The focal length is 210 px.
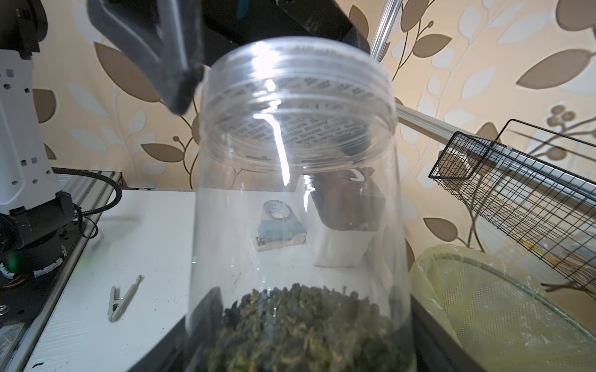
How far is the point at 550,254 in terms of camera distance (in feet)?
1.203

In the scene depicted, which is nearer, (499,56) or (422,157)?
(499,56)

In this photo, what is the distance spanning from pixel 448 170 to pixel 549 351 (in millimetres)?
340

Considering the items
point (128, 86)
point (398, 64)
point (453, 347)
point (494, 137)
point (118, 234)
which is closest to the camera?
point (453, 347)

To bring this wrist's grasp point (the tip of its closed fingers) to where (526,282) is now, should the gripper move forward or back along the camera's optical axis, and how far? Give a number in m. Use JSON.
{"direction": "forward", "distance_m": 0.196}

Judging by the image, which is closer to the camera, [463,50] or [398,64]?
[463,50]

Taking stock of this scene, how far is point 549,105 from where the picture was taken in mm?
382

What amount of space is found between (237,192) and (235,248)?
0.018 m

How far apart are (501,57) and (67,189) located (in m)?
1.074

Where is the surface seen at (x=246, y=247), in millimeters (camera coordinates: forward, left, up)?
(69, 19, -20)

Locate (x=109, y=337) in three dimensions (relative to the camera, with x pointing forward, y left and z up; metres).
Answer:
(0.333, 0.309, -0.232)

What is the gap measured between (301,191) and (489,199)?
1.757 feet

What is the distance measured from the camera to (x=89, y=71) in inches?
20.26

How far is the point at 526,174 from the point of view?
15.25 inches

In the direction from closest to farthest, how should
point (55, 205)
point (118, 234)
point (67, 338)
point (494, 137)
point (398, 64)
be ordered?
point (67, 338)
point (55, 205)
point (494, 137)
point (118, 234)
point (398, 64)

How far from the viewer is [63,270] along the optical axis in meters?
0.386

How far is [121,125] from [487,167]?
0.930 metres

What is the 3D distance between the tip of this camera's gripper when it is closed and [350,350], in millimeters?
37

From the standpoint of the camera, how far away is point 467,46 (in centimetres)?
50.7

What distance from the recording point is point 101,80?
53.1cm

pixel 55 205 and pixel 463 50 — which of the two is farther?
pixel 463 50

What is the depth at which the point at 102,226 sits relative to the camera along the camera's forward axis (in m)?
0.491

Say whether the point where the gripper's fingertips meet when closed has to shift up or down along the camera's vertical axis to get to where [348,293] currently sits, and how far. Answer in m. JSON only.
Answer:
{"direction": "up", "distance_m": 0.017}

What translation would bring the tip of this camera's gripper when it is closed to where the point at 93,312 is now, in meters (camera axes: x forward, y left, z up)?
(0.259, 0.357, -0.155)

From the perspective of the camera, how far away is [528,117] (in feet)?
1.326

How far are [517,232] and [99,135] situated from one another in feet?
3.360

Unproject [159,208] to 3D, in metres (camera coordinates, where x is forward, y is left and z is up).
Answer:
(0.587, 0.406, -0.069)
